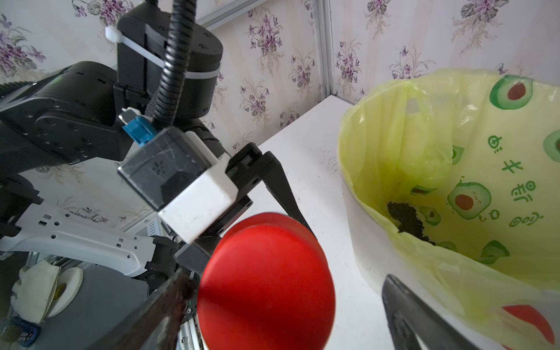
gripper tip distance to the red lid (centimetres): 0.9
